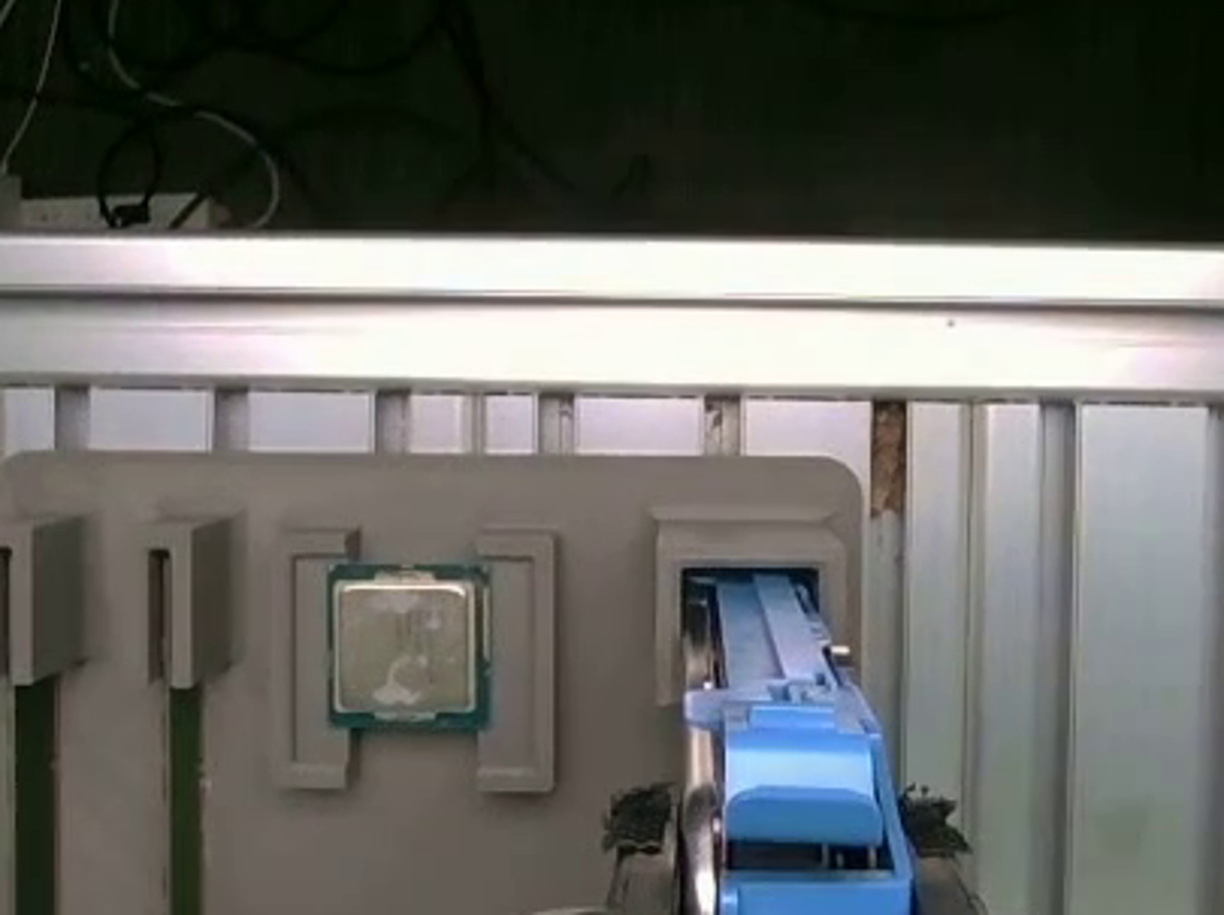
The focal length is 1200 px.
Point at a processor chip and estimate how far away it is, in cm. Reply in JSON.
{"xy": [409, 641], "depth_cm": 26.9}
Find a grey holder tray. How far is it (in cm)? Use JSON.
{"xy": [593, 499], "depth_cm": 28.0}
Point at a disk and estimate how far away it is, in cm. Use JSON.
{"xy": [796, 816], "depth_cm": 13.4}
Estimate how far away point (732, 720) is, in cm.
14.9
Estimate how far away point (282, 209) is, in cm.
113.5
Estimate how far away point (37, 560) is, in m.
0.263
